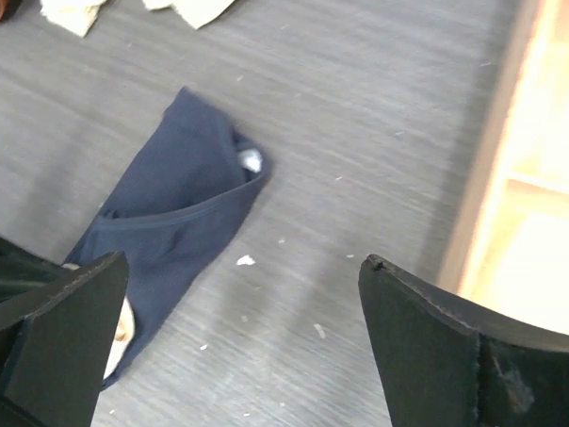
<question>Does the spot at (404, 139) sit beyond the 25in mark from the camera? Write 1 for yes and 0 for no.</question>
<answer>0</answer>
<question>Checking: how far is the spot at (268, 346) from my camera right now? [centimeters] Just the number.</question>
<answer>25.9</answer>
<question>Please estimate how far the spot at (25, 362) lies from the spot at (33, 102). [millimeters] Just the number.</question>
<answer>300</answer>
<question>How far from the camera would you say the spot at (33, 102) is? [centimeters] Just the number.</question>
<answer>31.0</answer>
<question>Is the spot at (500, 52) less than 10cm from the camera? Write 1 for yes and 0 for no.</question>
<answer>0</answer>
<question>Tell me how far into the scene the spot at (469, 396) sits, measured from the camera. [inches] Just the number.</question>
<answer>3.2</answer>
